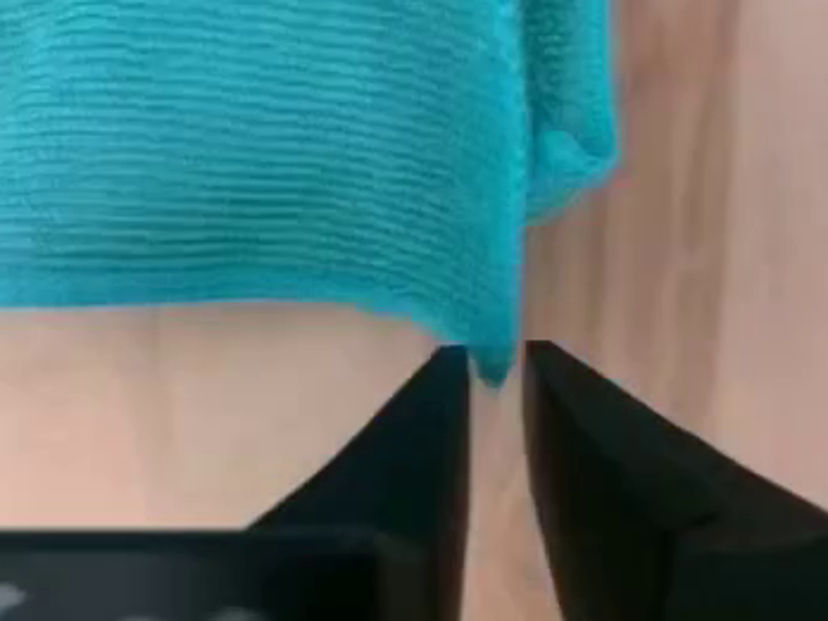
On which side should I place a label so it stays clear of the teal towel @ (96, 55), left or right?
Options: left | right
right
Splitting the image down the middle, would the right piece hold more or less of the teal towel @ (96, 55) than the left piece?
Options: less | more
less
